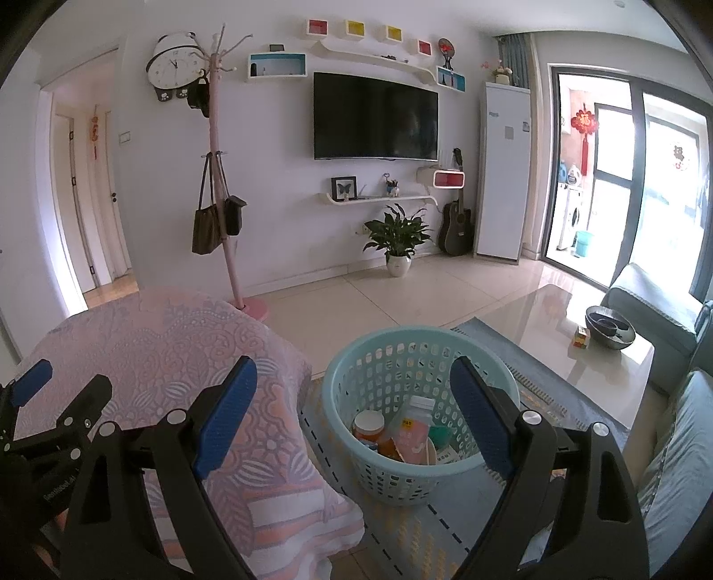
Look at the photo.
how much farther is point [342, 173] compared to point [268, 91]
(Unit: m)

0.49

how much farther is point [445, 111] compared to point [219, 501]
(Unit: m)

1.80

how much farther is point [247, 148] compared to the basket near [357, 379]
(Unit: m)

1.01

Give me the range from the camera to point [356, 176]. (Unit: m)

1.85

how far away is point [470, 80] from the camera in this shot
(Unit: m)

1.87

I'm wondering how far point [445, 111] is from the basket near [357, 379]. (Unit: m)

2.39

